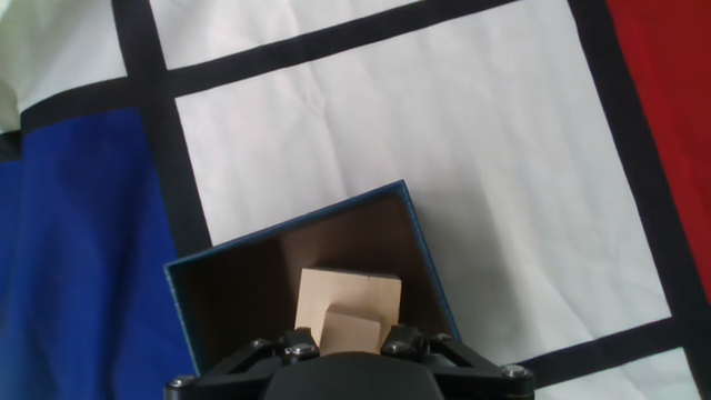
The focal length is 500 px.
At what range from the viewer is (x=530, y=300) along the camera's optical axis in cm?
34.4

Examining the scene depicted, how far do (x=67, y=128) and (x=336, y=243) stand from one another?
205 mm

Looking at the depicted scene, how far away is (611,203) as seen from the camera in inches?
13.74

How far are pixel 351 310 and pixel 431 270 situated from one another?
0.051 meters

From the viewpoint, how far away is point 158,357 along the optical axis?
0.345 metres

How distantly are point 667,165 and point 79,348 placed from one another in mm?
422

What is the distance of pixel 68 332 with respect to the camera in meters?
0.341

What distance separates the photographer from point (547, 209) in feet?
1.147

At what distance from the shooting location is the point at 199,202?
355 millimetres

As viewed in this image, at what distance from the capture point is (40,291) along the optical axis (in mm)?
339

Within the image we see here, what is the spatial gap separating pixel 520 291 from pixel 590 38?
0.613ft

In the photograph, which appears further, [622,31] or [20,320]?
[622,31]

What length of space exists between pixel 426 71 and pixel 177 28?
0.602 feet

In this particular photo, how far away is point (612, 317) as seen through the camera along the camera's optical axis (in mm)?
342

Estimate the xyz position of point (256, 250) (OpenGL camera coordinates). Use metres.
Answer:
(-0.071, -0.038, -0.348)

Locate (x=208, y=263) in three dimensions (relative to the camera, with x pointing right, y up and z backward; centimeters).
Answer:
(-10.1, -4.6, -33.7)

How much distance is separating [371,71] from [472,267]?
0.512 ft

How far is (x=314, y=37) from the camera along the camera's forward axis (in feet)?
1.198

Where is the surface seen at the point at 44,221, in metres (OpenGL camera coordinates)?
(-0.213, -0.018, -0.342)
